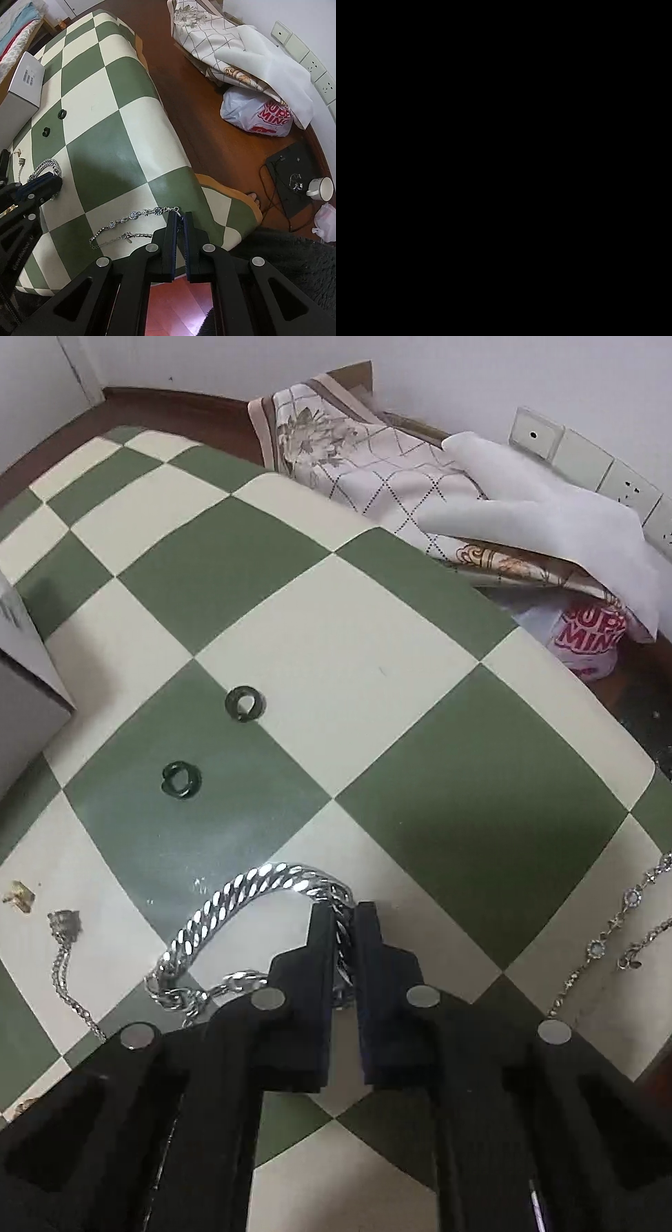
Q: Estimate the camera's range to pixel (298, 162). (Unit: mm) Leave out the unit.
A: 478
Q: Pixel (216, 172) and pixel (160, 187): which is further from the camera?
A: pixel (216, 172)
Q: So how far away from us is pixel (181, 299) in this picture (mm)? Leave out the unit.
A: 502
